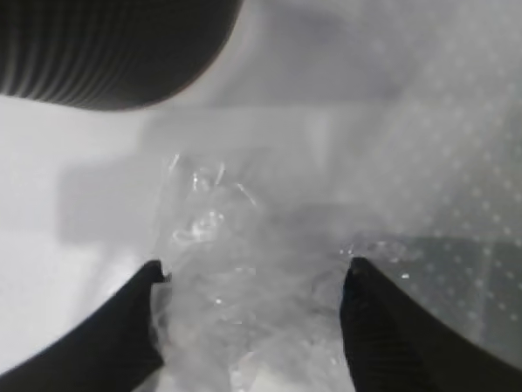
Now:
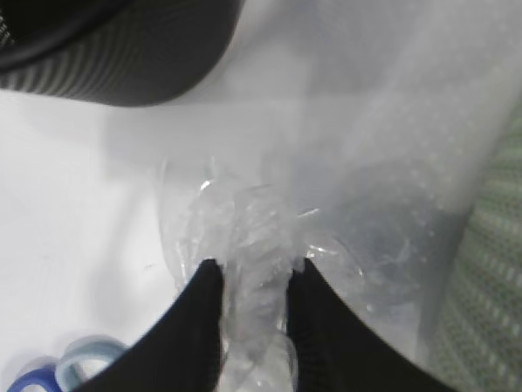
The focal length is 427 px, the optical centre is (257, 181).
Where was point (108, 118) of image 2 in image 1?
[76, 124]
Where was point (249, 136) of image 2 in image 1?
[248, 149]
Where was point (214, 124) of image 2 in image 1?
[205, 134]
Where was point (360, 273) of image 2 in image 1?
hidden
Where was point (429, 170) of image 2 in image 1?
[465, 194]
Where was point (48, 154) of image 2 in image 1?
[1, 168]
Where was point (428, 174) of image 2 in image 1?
[463, 199]
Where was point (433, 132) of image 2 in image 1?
[470, 148]
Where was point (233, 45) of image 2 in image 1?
[230, 39]
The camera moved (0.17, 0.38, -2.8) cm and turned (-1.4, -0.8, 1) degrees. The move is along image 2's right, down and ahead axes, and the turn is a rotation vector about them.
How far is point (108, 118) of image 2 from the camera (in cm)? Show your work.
In image 1: (76, 124)
Lens distortion: small
Without the rotation = (76, 124) rotated by (1.4, 0.8, -1) degrees = (81, 117)
Parallax in x = 81 - 108 = -27 px
Pixels from centre = 81 - 257 = -176 px
Depth = (focal length * move right - pixels from centre * move ahead) / parallax = (427 * 0.17 - (-176) * (-2.8)) / (-27) = (72.59 - 492.8) / (-27) = -420.21 / (-27) = 15.6 cm
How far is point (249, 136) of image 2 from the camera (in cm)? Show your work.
In image 1: (248, 149)
Lens distortion: small
Without the rotation = (248, 149) rotated by (1.4, 0.8, -1) degrees = (253, 139)
Parallax in x = 253 - 249 = 4 px, too small to triangulate
Depth by eye: about 15.7 cm
